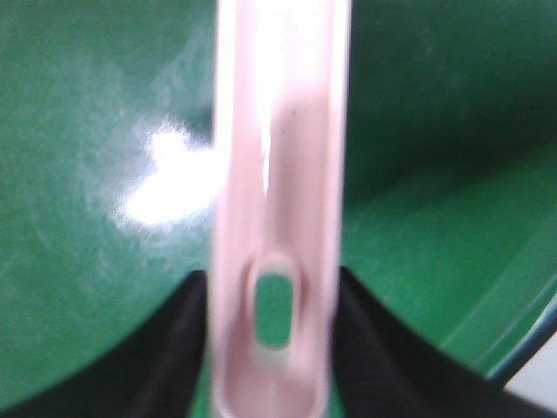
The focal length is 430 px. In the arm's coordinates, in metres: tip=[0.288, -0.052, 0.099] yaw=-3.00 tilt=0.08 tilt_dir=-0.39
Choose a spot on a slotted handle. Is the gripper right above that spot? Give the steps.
Slotted handle: pixel (278, 217)
Spot straight below the gripper: (268, 297)
Error right in the image ≈ 0.002 m
Error up in the image ≈ 0.020 m
Image right, in the arm's axes = (cos(yaw), sin(yaw)) = (cos(-3.00), sin(-3.00)) = (-0.990, -0.141)
Image up, in the arm's axes = (-sin(yaw), cos(yaw)) = (0.141, -0.990)
Move = error right × image right + error up × image up = 0.002 × (-0.990, -0.141) + 0.020 × (0.141, -0.990) = (0.001, -0.020) m
Goal = tip + move = (0.288, -0.052) + (0.001, -0.020) = (0.289, -0.072) m
Length of the move = √(0.001² + (-0.020)²) = 0.02002 m
Lined up (within 0.02 m)? 0.02002 ≥ 0.02, so no
